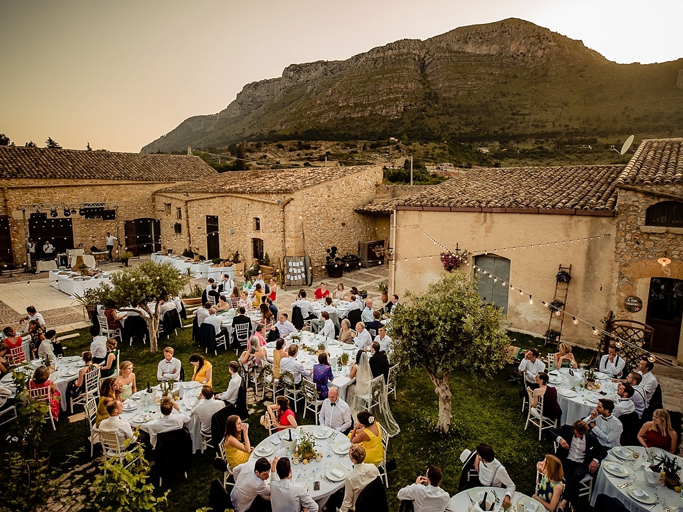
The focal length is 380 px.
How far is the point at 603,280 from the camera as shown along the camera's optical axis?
970 cm

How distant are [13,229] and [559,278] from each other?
83.6 ft

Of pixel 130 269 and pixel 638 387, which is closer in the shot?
pixel 638 387

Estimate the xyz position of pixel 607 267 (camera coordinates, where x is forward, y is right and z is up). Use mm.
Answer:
(9623, 6968, -307)

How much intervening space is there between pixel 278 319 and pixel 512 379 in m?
5.87

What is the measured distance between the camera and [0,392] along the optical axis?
6.89 m

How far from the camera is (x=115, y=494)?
3.59 meters

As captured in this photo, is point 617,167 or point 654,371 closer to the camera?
point 654,371

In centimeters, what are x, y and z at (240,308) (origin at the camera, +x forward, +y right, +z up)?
(1013, -259, -134)

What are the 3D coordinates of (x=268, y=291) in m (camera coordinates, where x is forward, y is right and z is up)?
(13.38, -2.46, -1.22)

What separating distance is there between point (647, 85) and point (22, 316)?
5902 centimetres

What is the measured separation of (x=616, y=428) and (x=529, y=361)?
6.71 ft

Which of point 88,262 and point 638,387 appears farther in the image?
point 88,262

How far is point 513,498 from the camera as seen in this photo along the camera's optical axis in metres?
4.26

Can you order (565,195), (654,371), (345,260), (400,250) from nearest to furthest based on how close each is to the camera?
(654,371)
(565,195)
(400,250)
(345,260)

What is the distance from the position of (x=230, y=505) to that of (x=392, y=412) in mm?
3727

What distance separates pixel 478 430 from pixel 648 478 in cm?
257

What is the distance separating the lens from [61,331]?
39.1ft

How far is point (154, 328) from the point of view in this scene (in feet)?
33.4

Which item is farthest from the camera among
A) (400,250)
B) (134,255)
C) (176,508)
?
(134,255)

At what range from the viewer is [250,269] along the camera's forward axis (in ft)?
63.2

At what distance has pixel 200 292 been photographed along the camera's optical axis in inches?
601

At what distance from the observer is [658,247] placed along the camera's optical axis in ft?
28.9
